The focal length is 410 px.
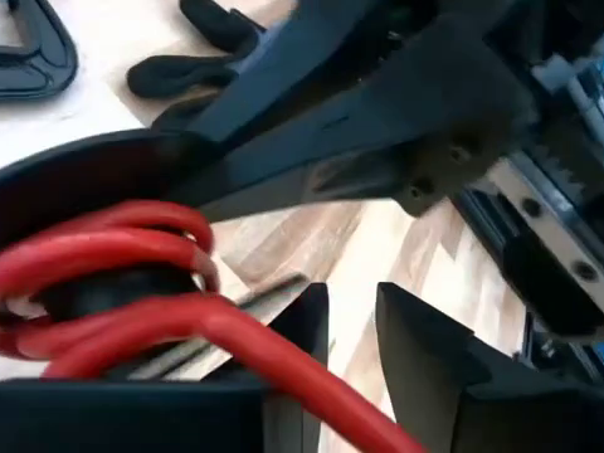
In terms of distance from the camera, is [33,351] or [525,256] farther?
[525,256]

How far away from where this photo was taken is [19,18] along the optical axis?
0.23m

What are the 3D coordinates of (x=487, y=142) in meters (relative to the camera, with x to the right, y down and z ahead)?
(0.041, -0.018, 0.089)

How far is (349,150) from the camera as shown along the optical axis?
9.0 cm

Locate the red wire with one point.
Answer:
(277, 359)

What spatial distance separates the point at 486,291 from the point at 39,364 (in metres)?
0.46

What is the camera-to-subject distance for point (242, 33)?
325 millimetres

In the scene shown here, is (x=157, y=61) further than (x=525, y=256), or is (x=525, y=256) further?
(x=157, y=61)

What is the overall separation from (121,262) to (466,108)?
0.07 meters

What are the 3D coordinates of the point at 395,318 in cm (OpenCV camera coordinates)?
(1.9, 1.9, 8.2)

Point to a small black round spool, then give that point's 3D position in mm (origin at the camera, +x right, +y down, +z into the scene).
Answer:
(38, 208), at (-43, -3, 67)

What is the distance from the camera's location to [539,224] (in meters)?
0.11

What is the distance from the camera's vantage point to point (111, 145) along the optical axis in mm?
68

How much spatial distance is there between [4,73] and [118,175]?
0.642 feet

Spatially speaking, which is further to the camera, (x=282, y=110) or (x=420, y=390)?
(x=282, y=110)

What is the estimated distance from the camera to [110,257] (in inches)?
2.78

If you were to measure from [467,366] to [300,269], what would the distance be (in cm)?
24.9

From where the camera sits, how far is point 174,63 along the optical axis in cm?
27.1

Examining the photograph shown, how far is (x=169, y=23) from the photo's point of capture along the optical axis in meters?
0.31
